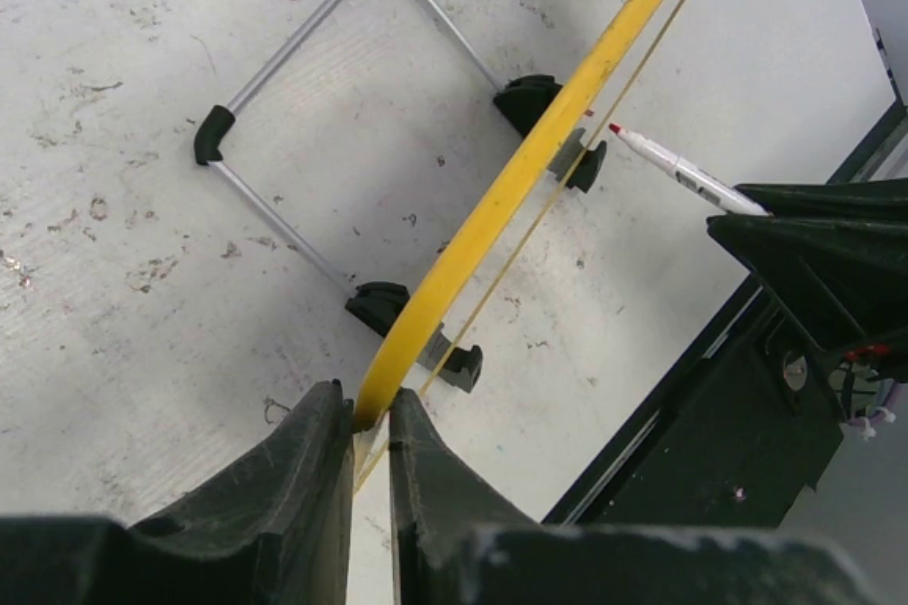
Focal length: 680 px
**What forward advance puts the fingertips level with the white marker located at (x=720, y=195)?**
15.8 cm in the pointing direction.

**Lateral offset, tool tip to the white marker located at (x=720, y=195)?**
That's 15.2 cm to the right.

